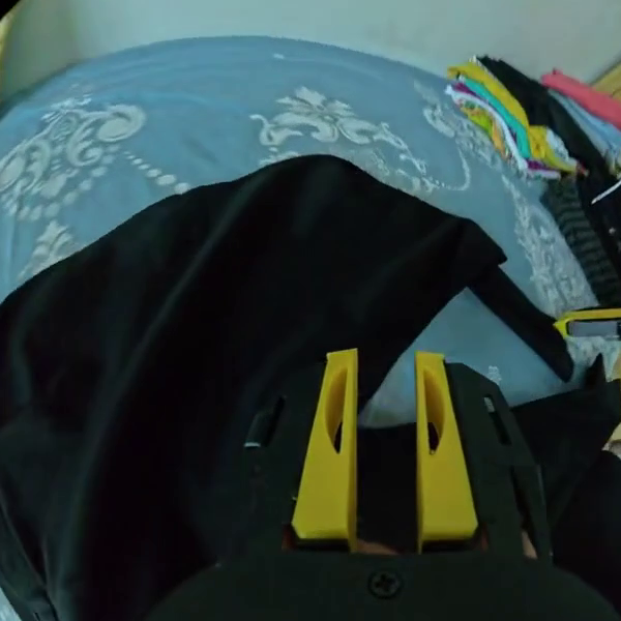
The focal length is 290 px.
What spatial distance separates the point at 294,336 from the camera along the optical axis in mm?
214

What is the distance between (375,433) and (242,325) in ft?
0.410

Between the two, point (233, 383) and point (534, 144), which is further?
point (534, 144)

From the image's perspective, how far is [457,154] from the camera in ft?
1.421

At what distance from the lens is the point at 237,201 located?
0.244 m

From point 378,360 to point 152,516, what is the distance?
0.195 metres

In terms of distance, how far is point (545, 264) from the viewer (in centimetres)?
37.6

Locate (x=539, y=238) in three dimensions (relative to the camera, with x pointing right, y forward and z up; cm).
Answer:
(39.1, 40.6, 14.8)

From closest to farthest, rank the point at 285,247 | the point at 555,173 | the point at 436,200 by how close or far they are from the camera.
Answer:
1. the point at 285,247
2. the point at 436,200
3. the point at 555,173

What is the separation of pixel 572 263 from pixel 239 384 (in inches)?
24.47

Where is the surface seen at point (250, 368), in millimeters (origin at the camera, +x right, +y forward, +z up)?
(-42, 199, -39)

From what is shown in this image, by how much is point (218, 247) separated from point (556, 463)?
0.384 metres

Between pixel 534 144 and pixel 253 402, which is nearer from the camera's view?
pixel 253 402

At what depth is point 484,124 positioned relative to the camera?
0.524 m

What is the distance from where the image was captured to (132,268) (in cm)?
20.2

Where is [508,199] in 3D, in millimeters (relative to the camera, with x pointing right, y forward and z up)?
(335, 425, 217)

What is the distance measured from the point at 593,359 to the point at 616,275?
0.227 meters

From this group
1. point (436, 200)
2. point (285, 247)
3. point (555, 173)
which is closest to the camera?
point (285, 247)

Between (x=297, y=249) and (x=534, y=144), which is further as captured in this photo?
(x=534, y=144)

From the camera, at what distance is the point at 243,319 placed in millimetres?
212

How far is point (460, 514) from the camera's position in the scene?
50mm

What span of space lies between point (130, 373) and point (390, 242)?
0.242 meters

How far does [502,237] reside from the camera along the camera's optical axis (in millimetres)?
363
